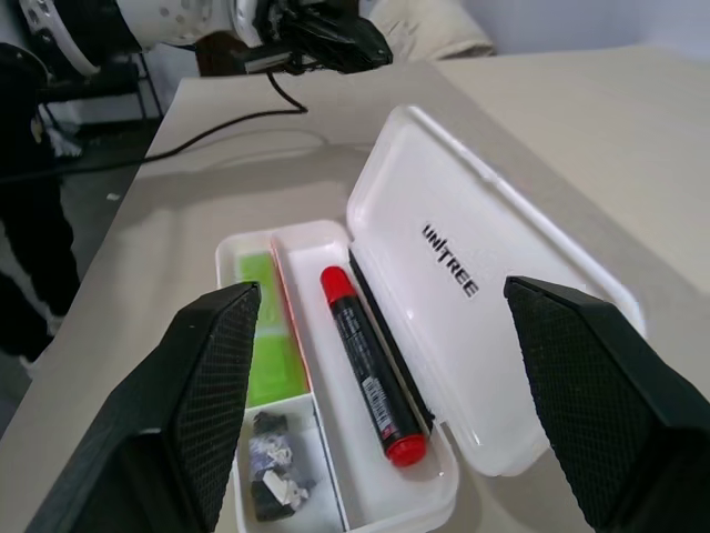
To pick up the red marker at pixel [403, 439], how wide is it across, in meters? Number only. 0.016
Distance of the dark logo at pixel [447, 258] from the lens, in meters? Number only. 0.210
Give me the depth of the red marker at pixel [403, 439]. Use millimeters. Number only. 180
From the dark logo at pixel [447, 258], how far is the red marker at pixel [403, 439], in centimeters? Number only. 8.5
